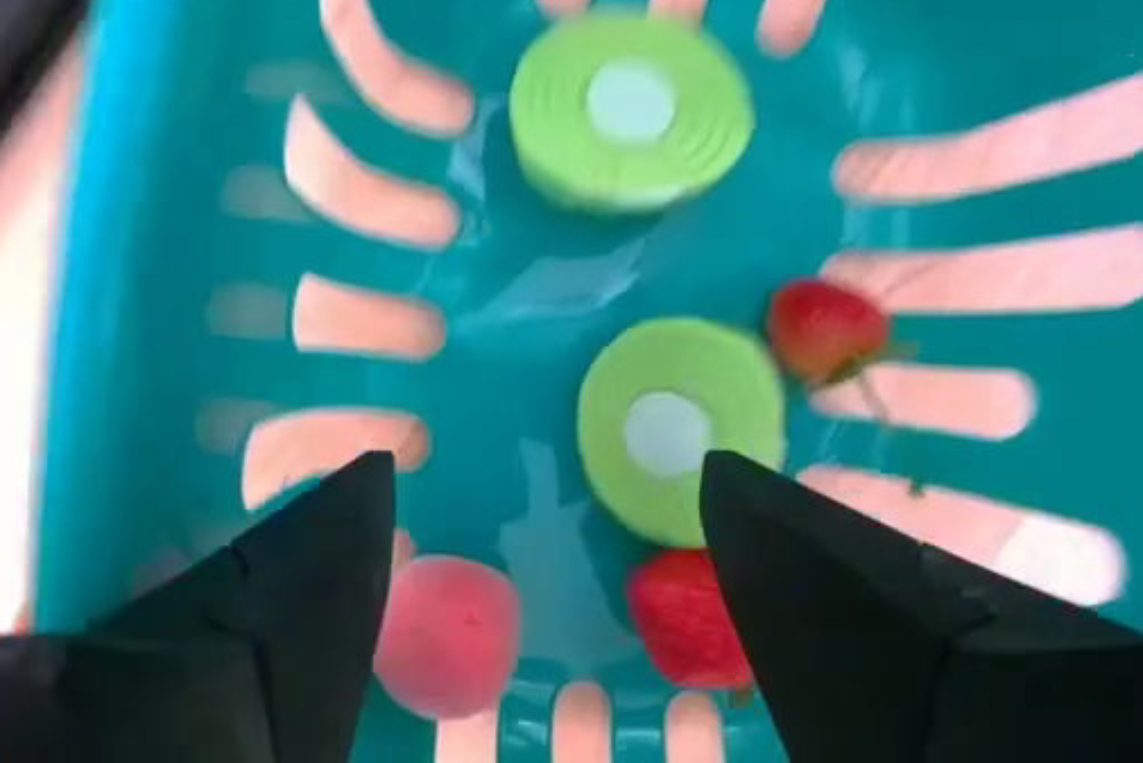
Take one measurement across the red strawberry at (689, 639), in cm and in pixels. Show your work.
Real span ≈ 2.6 cm
Endpoints: (659, 556), (708, 688)
Span in pixels = √((708 - 659)² + (688 - 556)²) = 141 px
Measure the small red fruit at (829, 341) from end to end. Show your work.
Real span ≈ 2.3 cm
Endpoints: (829, 281), (829, 383)
Span in pixels = 383 - 281 = 102 px
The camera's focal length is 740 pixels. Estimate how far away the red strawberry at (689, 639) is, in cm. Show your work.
Depth = focal length · real span / span in pixels = 740 · 2.6 / 141 = 13.6 cm
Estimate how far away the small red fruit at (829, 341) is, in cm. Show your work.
Depth = focal length · real span / span in pixels = 740 · 2.3 / 102 = 16.7 cm
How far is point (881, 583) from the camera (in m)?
0.066
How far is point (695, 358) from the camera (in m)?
0.151
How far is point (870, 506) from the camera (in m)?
0.170
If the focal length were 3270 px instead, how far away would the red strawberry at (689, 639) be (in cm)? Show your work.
Depth = focal length · real span / span in pixels = 3270 · 2.6 / 141 = 60.3 cm
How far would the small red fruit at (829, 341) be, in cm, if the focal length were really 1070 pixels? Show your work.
Depth = focal length · real span / span in pixels = 1070 · 2.3 / 102 = 24.1 cm
